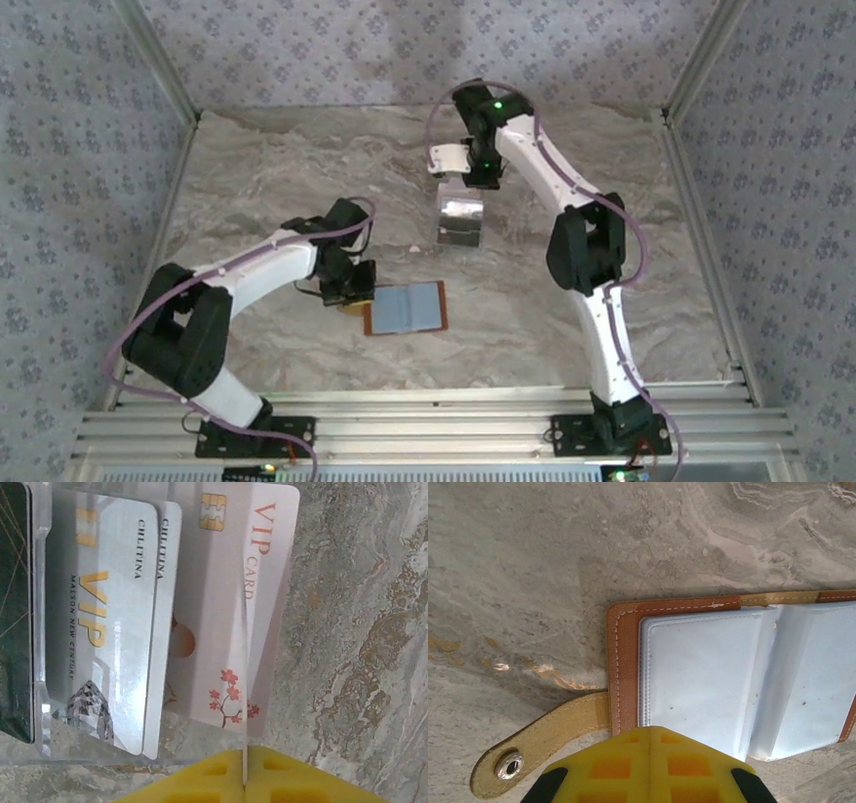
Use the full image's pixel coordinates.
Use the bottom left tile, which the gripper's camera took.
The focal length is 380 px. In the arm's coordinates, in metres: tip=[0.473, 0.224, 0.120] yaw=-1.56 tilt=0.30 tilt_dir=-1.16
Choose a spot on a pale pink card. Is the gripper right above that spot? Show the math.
Pale pink card: pixel (229, 582)
Spot straight below the gripper: (185, 632)
Offset right in the image: about 0.005 m
Offset up in the image: about 0.039 m
Image right, in the arm's axes = (cos(yaw), sin(yaw)) = (cos(-1.56), sin(-1.56)) = (0.011, -1.000)
Image up, in the arm's axes = (-sin(yaw), cos(yaw)) = (1.000, 0.011)
Move = offset right * image right + offset up * image up = 0.005 * (0.011, -1.000) + 0.039 * (1.000, 0.011) = (0.039, -0.005) m
Goal = tip + move = (0.473, 0.224) + (0.039, -0.005) = (0.512, 0.219) m
Distance to move = sqrt(0.039^2 + (-0.005)^2) = 0.039 m
Lined up (within 0.02 m)? 0.039 >= 0.02, so no
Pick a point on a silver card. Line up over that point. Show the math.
Silver card: pixel (112, 632)
Spot straight below the gripper: (185, 632)
Offset right in the image: about -0.029 m
Offset up in the image: about 0.025 m
Image right, in the arm's axes = (cos(yaw), sin(yaw)) = (cos(-1.56), sin(-1.56)) = (0.011, -1.000)
Image up, in the arm's axes = (-sin(yaw), cos(yaw)) = (1.000, 0.011)
Move = offset right * image right + offset up * image up = -0.029 * (0.011, -1.000) + 0.025 * (1.000, 0.011) = (0.025, 0.029) m
Goal = tip + move = (0.473, 0.224) + (0.025, 0.029) = (0.498, 0.253) m
Distance to move = sqrt(0.025^2 + 0.029^2) = 0.038 m
Lined up to begin with (within 0.02 m)? 0.038 >= 0.02, so no
